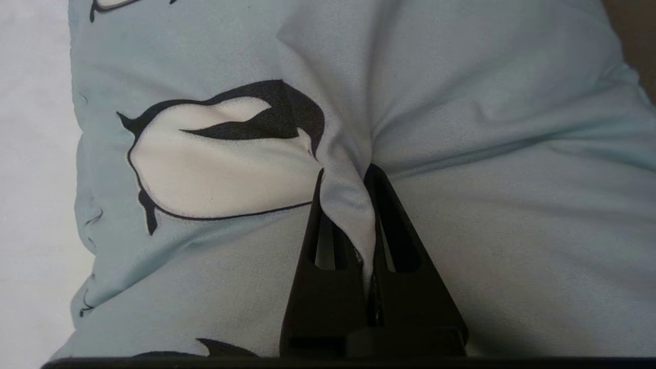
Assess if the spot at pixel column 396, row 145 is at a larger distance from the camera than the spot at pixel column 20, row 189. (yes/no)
no

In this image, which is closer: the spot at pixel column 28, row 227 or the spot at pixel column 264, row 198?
the spot at pixel column 264, row 198

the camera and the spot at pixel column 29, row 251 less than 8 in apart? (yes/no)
no

